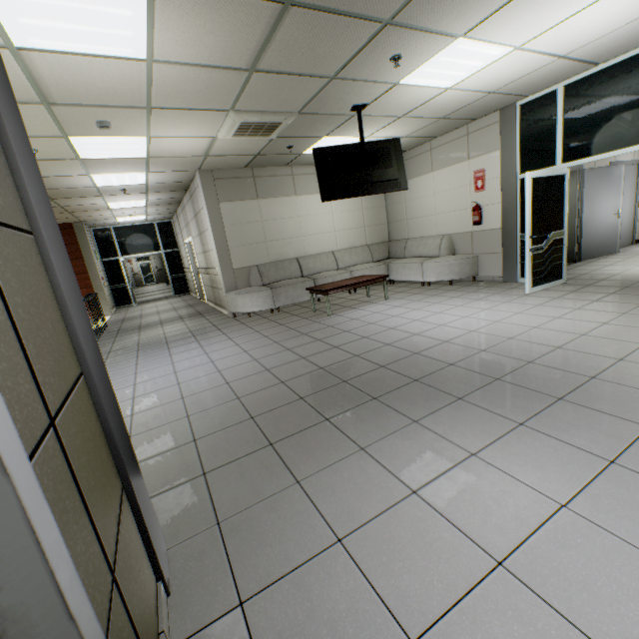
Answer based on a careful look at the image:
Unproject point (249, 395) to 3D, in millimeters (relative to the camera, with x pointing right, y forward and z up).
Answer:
(-735, 3334, -797)

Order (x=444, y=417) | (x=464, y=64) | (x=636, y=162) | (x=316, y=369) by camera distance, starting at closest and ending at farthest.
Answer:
(x=444, y=417)
(x=316, y=369)
(x=464, y=64)
(x=636, y=162)

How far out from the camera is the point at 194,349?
537 cm

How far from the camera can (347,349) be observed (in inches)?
166

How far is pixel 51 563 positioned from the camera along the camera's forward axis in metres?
0.58

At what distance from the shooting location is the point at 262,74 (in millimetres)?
3512

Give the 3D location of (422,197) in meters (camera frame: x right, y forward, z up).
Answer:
(2.63, 8.12, 3.11)

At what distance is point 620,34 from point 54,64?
6225mm

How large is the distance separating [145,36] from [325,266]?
602 cm

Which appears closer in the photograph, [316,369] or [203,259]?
[316,369]

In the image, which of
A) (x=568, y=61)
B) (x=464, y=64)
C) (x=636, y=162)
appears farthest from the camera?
(x=636, y=162)

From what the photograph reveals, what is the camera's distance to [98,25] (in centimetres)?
246

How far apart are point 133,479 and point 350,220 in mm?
8401

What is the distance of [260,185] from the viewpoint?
7.55 metres

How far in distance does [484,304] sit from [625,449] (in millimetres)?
3762

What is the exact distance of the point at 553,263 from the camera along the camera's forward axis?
566 centimetres

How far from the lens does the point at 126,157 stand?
540cm

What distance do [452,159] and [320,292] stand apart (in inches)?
172

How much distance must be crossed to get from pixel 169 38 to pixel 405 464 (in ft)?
12.6

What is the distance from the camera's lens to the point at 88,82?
124 inches

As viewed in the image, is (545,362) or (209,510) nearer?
(209,510)

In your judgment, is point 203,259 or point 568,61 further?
point 203,259

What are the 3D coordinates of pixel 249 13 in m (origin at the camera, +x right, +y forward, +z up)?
(-0.57, 2.58, 2.47)
